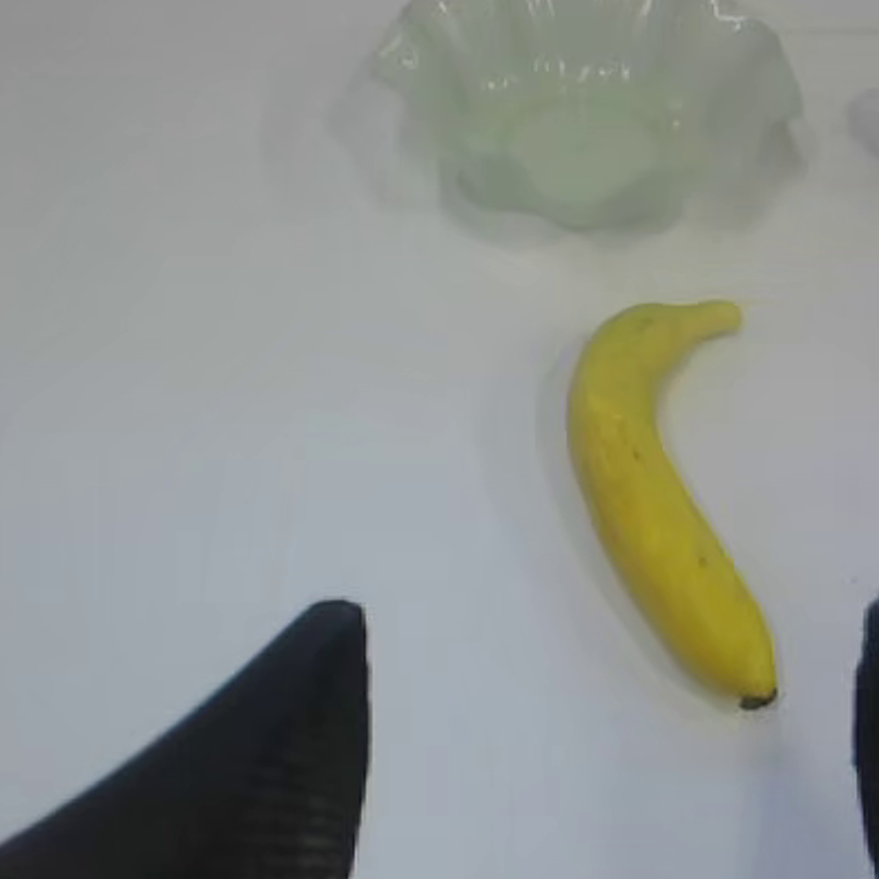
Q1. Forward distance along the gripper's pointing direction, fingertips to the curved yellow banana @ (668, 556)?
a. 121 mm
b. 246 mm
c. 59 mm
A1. b. 246 mm

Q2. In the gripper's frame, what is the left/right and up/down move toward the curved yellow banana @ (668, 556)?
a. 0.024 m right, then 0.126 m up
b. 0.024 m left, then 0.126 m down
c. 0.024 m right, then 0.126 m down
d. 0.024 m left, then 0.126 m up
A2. c. 0.024 m right, then 0.126 m down

